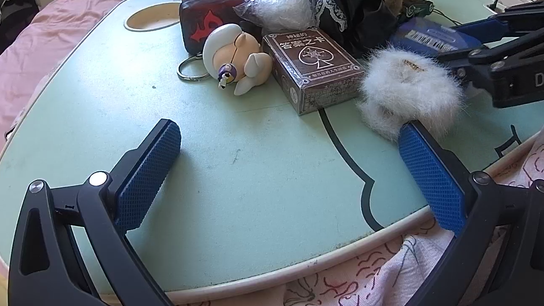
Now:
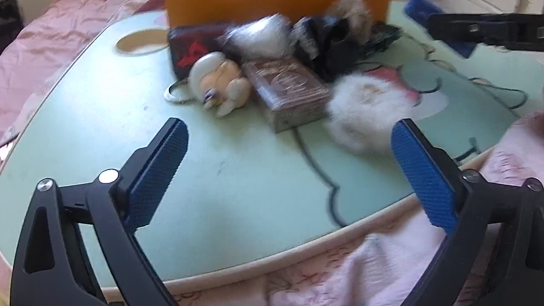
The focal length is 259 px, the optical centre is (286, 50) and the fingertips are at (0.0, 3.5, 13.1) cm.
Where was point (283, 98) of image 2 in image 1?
[309, 75]
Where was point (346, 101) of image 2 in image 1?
[382, 79]
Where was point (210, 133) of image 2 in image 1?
[225, 115]
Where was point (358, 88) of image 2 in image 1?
[395, 65]
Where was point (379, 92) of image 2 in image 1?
[419, 70]
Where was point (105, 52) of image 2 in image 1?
[115, 29]
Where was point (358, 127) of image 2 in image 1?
[397, 109]
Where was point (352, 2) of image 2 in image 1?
out of view
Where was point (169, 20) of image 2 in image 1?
out of view
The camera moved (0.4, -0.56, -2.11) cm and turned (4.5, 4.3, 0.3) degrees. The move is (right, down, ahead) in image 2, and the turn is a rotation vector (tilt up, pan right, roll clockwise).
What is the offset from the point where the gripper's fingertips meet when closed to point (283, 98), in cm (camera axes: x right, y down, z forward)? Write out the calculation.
In image 1: (309, 75)
Lens distortion: small
Corrected for the turn = (309, 75) rotated by (-4.5, -4.3, -0.3) degrees = (290, 96)
Disparity in x = 290 - 283 = 7 px, too small to triangulate
Depth by eye ≈ 15.4 cm
Right of the camera = (x - centre x) · depth / focal length = (283 - 286) · 15.4 / 259 = -0.2 cm
Down from the camera = (y - centre y) · depth / focal length = (98 - 50) · 15.4 / 259 = 2.9 cm
From the fingertips = (right, down, depth) - fingertips = (-0.2, 2.9, 15.4) - (0.0, 3.5, 13.1) = (-0.2, -0.6, 2.3) cm
Between the fingers? no
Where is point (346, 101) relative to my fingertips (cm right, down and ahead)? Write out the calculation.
In image 1: (382, 79)
Lens distortion: too large to triangulate
Depth by eye ≈ 14.5 cm
Right of the camera ≈ 3.5 cm
Down from the camera ≈ 3.0 cm
From the fingertips = (right, down, depth) - fingertips = (3.5, 3.0, 14.5) - (0.0, 3.5, 13.1) = (3.5, -0.5, 1.4) cm
Between the fingers? maybe
